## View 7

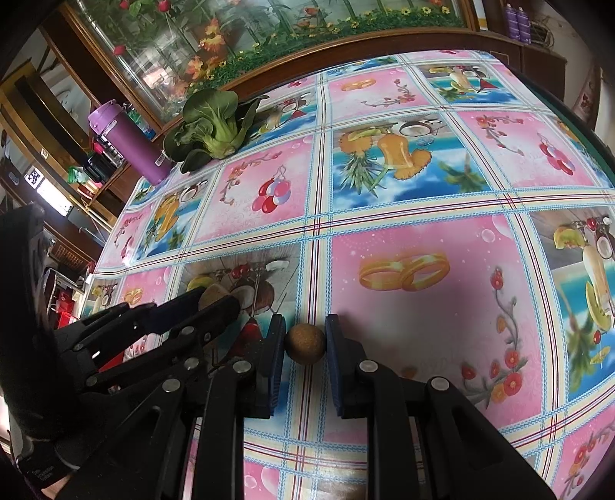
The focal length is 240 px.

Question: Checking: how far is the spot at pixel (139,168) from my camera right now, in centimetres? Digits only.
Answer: 35.8

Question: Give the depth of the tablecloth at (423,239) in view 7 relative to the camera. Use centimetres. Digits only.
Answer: 13.0

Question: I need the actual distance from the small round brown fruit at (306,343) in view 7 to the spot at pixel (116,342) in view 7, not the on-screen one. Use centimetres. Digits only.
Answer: 12.0

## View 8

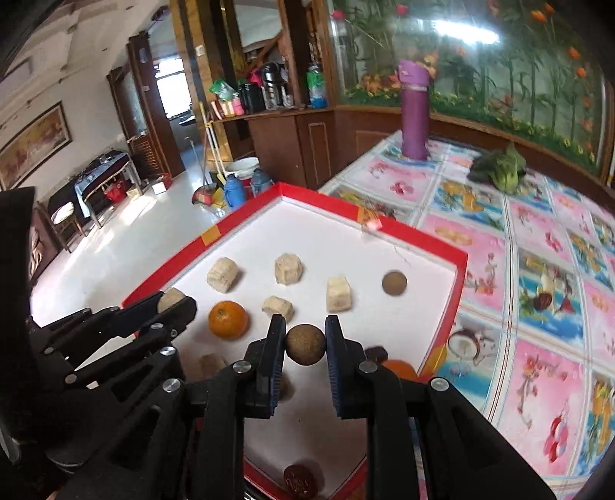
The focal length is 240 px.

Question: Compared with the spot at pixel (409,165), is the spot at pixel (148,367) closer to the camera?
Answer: Yes.

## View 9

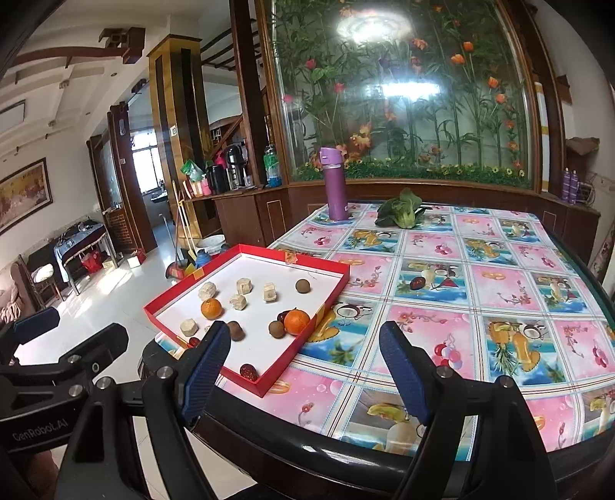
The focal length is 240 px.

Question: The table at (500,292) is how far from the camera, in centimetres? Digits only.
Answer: 29.1

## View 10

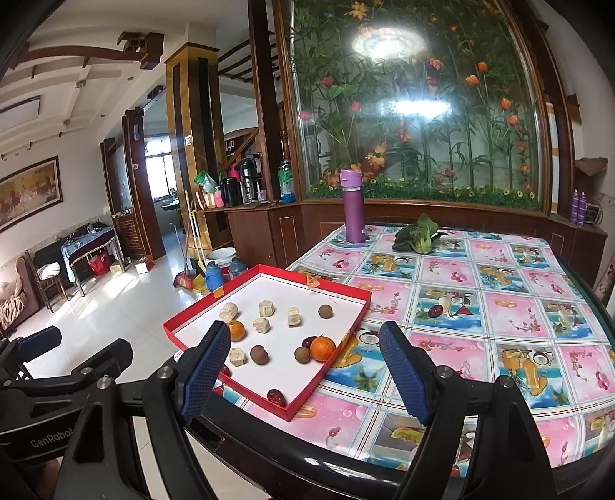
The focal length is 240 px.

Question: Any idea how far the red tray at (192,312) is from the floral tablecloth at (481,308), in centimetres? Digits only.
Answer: 51.9

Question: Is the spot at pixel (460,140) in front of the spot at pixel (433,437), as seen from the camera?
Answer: No.

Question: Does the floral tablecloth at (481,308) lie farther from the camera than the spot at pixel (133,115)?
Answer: No.

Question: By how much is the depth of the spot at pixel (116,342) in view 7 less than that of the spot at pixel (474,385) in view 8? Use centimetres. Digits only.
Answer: 2.5

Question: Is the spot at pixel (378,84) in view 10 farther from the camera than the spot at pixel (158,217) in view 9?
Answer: No.

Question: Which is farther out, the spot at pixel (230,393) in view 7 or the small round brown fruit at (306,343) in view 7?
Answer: small round brown fruit at (306,343) in view 7

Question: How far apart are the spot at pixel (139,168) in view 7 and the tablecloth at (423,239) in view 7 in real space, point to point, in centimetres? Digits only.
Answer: 48.9

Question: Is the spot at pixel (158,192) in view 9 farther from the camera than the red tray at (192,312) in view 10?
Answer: Yes.

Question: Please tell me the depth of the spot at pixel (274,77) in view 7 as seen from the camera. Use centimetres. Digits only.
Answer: 82.8

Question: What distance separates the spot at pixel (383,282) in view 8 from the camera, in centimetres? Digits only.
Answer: 20.1

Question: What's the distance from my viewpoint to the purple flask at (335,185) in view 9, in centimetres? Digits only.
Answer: 66.0

